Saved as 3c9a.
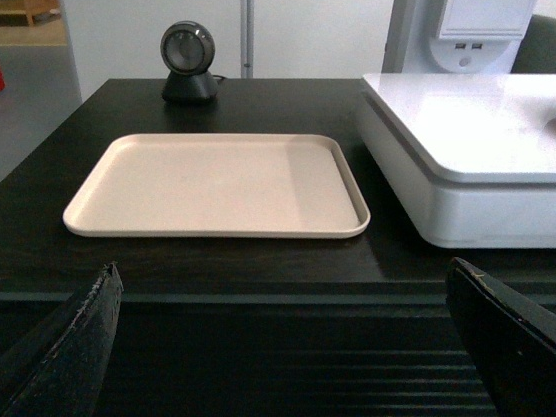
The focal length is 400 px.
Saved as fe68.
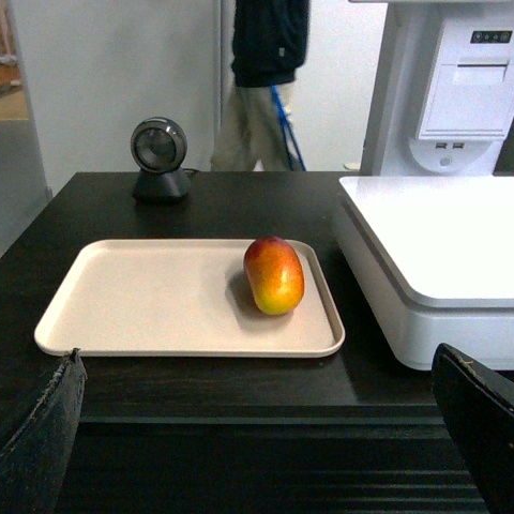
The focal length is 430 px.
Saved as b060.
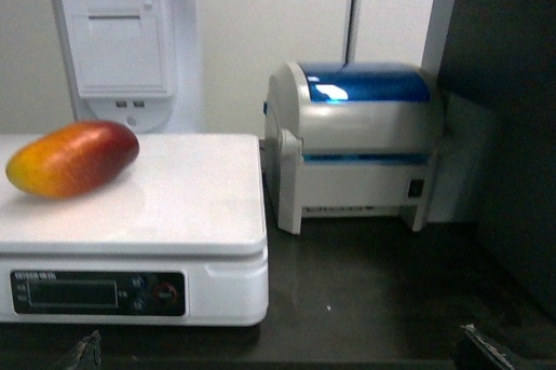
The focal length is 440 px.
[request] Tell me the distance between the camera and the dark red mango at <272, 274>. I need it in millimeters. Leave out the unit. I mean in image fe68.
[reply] 440
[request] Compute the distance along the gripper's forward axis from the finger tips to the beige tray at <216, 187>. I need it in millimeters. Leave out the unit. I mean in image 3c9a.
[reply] 324
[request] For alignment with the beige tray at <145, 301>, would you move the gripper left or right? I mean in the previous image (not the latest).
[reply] left
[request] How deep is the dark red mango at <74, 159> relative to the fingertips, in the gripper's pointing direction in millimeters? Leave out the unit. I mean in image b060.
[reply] 269
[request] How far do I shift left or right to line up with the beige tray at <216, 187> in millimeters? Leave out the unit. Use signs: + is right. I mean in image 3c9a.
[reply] -41
